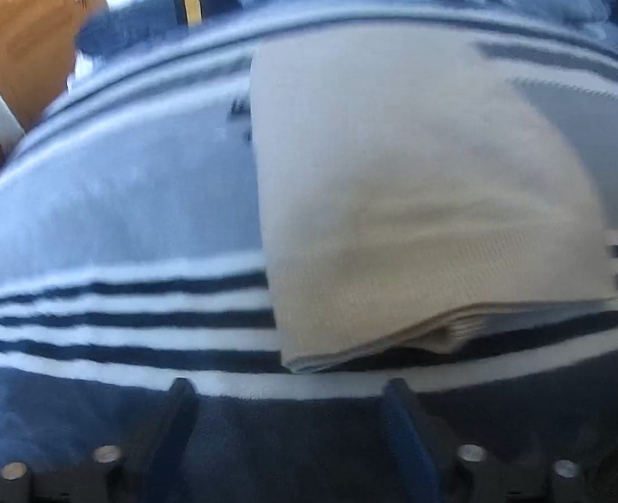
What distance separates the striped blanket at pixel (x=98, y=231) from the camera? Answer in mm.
247
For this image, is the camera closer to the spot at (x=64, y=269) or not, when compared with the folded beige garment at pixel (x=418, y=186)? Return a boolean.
False
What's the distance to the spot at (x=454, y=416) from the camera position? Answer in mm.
138
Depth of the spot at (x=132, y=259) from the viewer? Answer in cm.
21.8
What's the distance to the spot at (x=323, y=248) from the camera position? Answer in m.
0.172
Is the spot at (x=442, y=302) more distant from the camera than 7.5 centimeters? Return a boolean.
True
